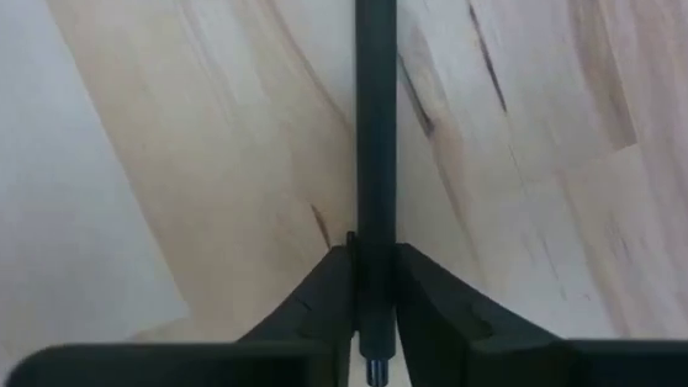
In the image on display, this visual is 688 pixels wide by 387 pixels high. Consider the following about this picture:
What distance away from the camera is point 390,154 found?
92 millimetres

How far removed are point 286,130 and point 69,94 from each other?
52 millimetres

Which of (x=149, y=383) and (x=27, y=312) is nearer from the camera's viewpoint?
(x=149, y=383)

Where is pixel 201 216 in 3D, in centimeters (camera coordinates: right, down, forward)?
(-3.5, 0.6, 9.6)

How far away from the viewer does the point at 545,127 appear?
9.3 centimetres

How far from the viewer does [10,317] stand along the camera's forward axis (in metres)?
0.10

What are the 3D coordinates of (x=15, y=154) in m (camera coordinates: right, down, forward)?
(-0.080, -0.009, 0.094)

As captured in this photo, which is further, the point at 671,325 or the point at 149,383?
the point at 671,325

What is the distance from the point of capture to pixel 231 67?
90 millimetres

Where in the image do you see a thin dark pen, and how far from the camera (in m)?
(376, 138), 0.090 m

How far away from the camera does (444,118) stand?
9.2 centimetres

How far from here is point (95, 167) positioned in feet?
0.31

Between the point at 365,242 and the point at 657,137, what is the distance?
0.235 ft

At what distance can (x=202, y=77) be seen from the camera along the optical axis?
3.57 inches

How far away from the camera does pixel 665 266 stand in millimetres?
98

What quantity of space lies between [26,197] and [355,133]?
83 millimetres
